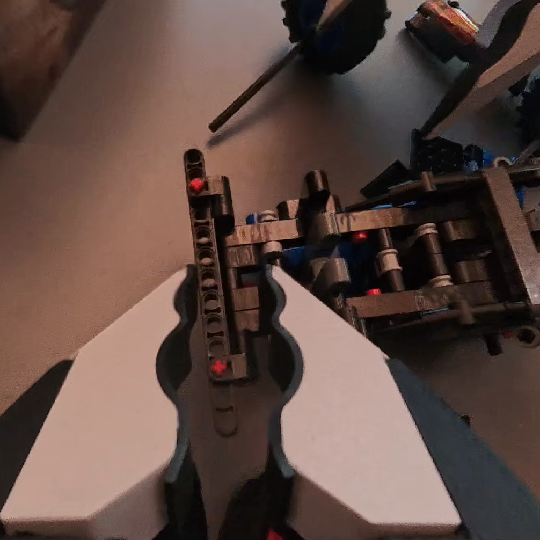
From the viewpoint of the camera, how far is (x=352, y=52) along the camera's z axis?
254mm

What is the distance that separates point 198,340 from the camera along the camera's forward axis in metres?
0.18

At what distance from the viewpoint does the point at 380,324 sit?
0.15 m

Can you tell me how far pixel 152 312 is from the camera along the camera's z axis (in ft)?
0.35

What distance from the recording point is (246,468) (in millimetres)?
164

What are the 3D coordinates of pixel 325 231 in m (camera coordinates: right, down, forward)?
(0.017, -0.011, 0.146)

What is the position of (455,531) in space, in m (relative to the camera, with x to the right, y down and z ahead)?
(0.026, 0.038, 0.061)

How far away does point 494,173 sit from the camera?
16.2cm

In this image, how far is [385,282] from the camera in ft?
0.51

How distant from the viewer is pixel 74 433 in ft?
0.23

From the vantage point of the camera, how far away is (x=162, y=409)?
0.255 ft

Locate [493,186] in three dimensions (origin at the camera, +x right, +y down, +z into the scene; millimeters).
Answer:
(75, -26, 160)
